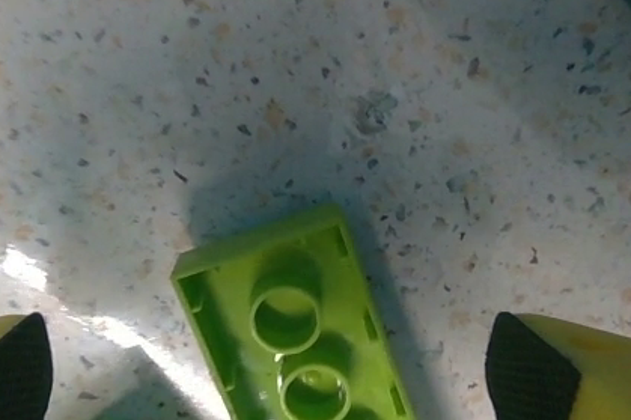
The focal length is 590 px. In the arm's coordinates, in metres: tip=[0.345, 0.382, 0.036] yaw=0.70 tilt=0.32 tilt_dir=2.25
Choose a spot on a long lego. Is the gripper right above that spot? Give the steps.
Long lego: at (303, 353)
Spot straight below the gripper: (267, 312)
Gap right in the picture ≈ 0.007 m
Gap up in the picture ≈ -0.009 m
Picture right, in the arm's axes = (cos(yaw), sin(yaw)) = (cos(0.70), sin(0.70)) = (0.765, 0.644)
Picture up, in the arm's axes = (-sin(yaw), cos(yaw)) = (-0.644, 0.765)
Move = gap right · picture right + gap up · picture up = 0.007 · (0.765, 0.644) + (-0.009) · (-0.644, 0.765) = (0.011, -0.002) m
Target = tip + move = (0.345, 0.382) + (0.011, -0.002) = (0.356, 0.380) m
Length of the move = √(0.011² + (-0.002)²) = 0.011 m
Lined up (within 0.02 m)? 0.011 < 0.02, so yes
